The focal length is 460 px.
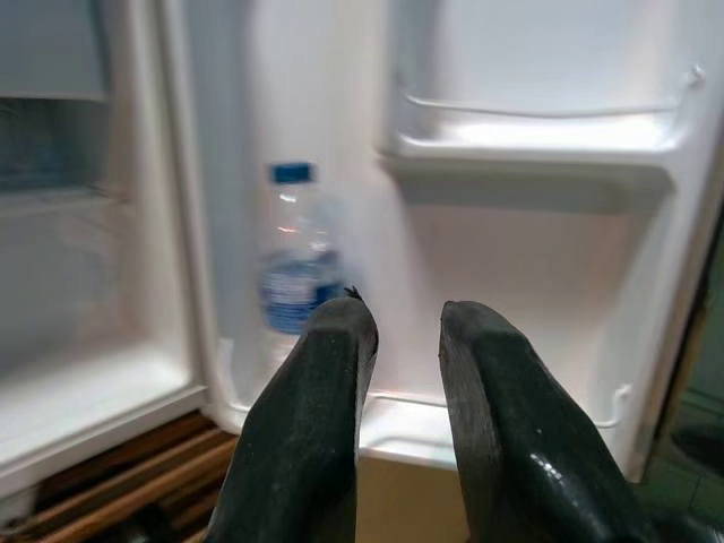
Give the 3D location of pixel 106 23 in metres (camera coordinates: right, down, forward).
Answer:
(-0.253, -0.245, 0.452)

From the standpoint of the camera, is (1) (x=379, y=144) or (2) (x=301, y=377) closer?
(2) (x=301, y=377)

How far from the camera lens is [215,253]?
362 mm

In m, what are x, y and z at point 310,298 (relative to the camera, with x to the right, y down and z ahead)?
(-0.039, 0.019, 0.332)

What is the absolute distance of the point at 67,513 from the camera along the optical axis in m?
0.409

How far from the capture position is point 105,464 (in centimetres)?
45.5

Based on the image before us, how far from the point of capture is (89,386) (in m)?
0.518

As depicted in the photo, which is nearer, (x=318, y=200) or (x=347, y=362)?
(x=347, y=362)

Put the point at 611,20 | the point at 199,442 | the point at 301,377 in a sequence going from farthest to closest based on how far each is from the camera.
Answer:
the point at 199,442 > the point at 611,20 > the point at 301,377

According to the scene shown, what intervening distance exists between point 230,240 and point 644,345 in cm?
30.7

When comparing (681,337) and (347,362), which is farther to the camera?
(681,337)

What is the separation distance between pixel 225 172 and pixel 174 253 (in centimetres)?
17.0

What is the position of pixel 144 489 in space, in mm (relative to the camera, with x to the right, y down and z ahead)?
(-212, 209, 443)

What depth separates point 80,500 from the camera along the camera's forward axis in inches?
16.56

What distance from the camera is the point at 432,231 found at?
374 mm

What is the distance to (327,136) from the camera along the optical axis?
1.187 ft

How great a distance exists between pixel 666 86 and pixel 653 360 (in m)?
0.173

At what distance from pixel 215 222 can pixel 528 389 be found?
1.073ft

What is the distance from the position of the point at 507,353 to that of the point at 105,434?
50.0 cm

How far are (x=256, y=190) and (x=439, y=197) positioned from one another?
0.147m

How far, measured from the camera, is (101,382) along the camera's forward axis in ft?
1.723

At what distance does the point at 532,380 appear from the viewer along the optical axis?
66 millimetres

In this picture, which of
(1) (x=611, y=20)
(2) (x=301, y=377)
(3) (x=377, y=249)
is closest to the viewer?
(2) (x=301, y=377)
